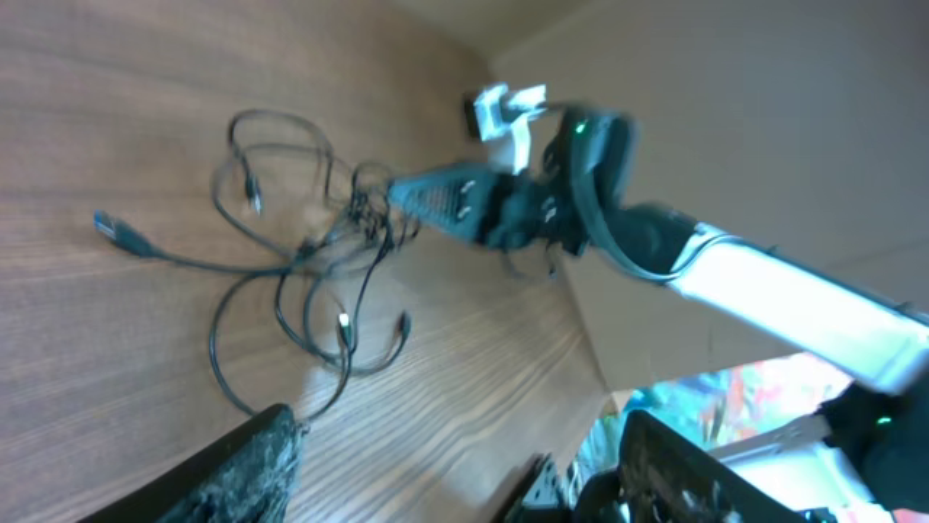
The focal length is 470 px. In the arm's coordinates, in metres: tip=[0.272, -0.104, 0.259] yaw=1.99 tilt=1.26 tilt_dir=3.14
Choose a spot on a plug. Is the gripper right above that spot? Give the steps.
Plug: pixel (127, 238)
Spot straight below the gripper: (32, 513)
Gap right in the image ≈ -0.019 m, ignoring height (the point only appears right of the landing spot because of the viewpoint)
Gap up in the image ≈ 0.161 m
Image right, in the arm's axes = (cos(yaw), sin(yaw)) = (cos(1.99), sin(1.99)) = (-0.407, 0.913)
Image up, in the arm's axes = (-sin(yaw), cos(yaw)) = (-0.913, -0.407)
Move = gap right × image right + gap up × image up = -0.019 × (-0.407, 0.913) + 0.161 × (-0.913, -0.407) = (-0.139, -0.083) m
Goal = tip + move = (0.272, -0.104) + (-0.139, -0.083) = (0.133, -0.187) m
Length of the move = √((-0.139)² + (-0.083)²) = 0.162 m
Lined up (within 0.02 m)? 0.162 ≥ 0.02, so no
